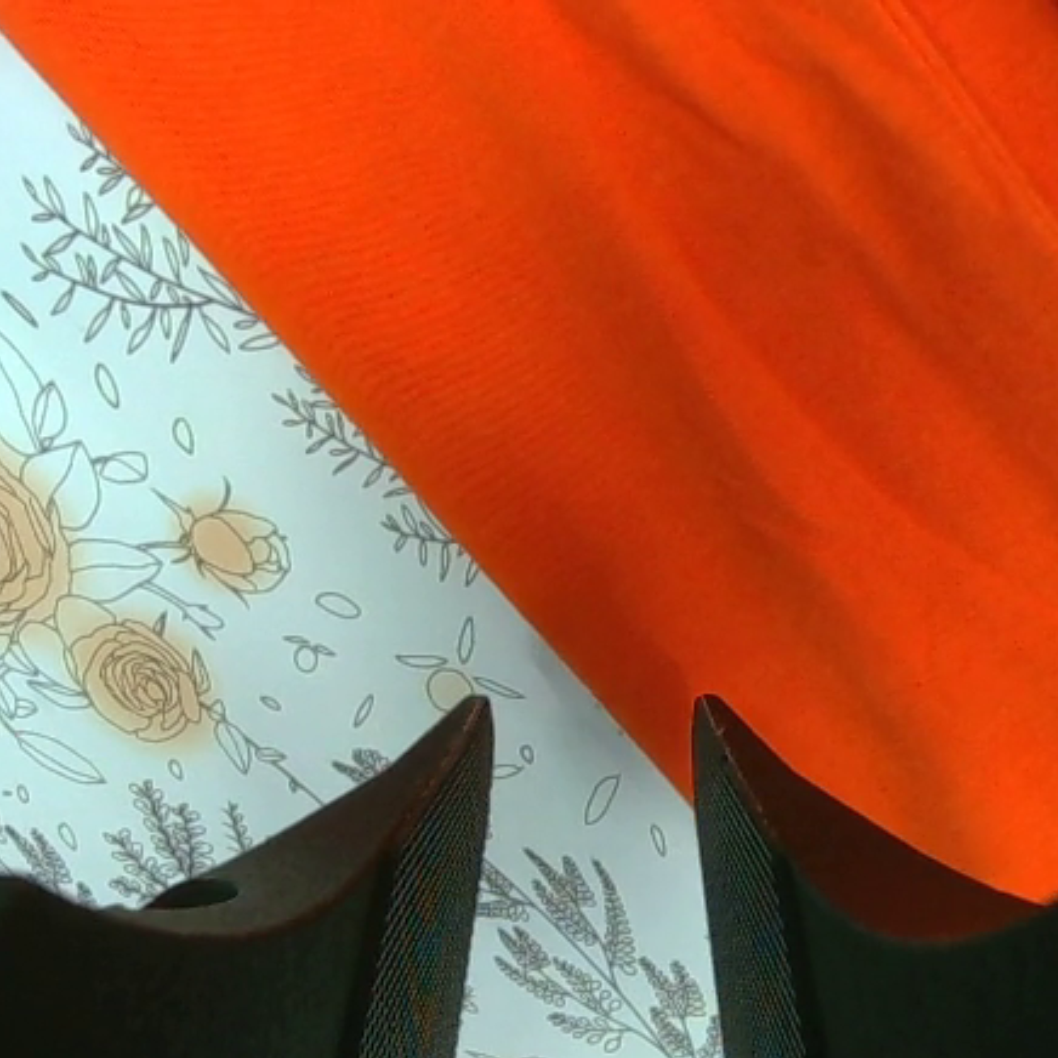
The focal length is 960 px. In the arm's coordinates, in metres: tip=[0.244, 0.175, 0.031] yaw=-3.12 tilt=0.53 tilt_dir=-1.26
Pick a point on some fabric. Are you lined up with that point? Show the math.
Fabric: pixel (879, 370)
Spot straight below the gripper: (604, 674)
Offset right in the picture ≈ 0.040 m
Offset up in the picture ≈ 0.052 m
Picture right, in the arm's axes = (cos(yaw), sin(yaw)) = (cos(-3.12), sin(-3.12)) = (-1.000, -0.022)
Picture up, in the arm's axes = (-sin(yaw), cos(yaw)) = (0.022, -1.000)
Move = offset right × picture right + offset up × picture up = 0.040 × (-1.000, -0.022) + 0.052 × (0.022, -1.000) = (-0.039, -0.053) m
New position = tip + move = (0.244, 0.175) + (-0.039, -0.053) = (0.205, 0.122) m
Distance to move = √((-0.039)² + (-0.053)²) = 0.066 m
Lined up (within 0.02 m)? 0.066 ≥ 0.02, so no
